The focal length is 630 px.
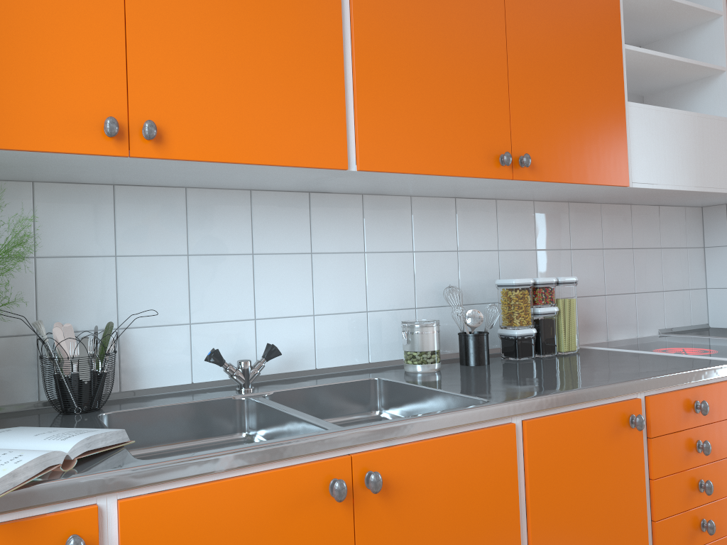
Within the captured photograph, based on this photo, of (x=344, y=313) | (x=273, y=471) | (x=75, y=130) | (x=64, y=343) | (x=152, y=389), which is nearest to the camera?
(x=273, y=471)

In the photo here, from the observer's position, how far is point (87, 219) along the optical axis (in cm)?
159

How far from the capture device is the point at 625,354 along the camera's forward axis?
2048 mm

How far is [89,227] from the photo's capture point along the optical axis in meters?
1.59

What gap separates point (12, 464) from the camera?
893mm

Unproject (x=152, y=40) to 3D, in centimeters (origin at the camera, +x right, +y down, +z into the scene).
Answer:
(-40, -48, 133)

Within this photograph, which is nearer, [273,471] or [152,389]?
[273,471]

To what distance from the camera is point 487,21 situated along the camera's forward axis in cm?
179

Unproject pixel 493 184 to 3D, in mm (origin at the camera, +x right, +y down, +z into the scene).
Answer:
(450, -244, 1906)

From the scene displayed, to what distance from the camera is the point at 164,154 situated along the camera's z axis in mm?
1328

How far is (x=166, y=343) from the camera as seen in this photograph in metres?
1.67

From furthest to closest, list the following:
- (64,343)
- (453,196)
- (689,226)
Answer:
(689,226) > (453,196) > (64,343)

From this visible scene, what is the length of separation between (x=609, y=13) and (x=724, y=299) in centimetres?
147

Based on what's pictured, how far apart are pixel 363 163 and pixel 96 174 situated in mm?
638

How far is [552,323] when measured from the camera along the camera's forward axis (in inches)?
81.9

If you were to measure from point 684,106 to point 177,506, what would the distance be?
247 cm

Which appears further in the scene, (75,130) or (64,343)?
(64,343)

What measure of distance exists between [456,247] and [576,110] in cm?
58

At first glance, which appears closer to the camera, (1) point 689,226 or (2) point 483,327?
(2) point 483,327

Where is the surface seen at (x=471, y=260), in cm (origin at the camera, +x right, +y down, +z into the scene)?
(44, -2, 219)

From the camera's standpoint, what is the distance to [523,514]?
4.53 ft

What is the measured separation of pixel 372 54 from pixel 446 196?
68cm

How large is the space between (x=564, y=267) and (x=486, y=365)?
710mm
